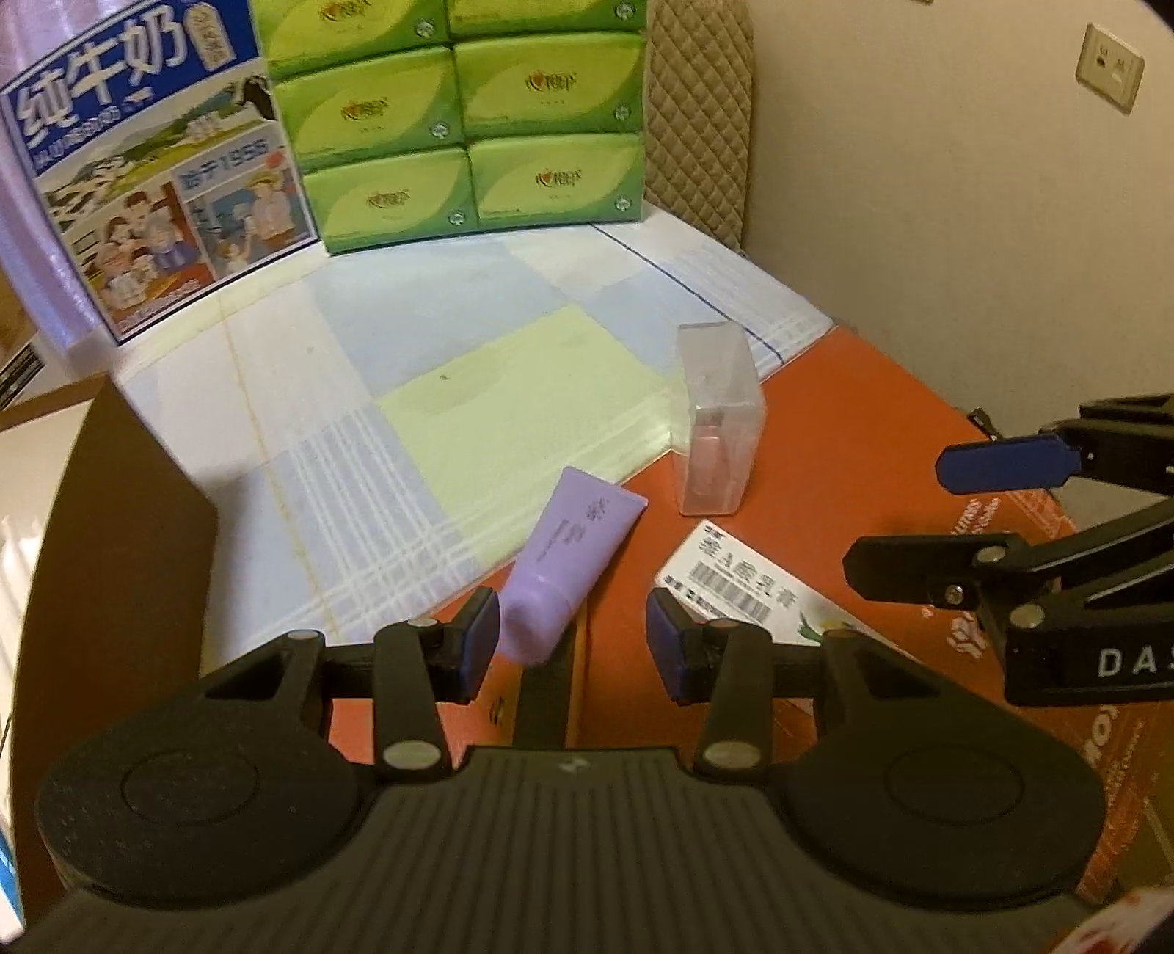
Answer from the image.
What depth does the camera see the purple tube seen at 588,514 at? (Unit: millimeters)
approximately 246 mm
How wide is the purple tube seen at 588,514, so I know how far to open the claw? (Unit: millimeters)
approximately 32 mm
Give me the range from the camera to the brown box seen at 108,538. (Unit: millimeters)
approximately 163 mm
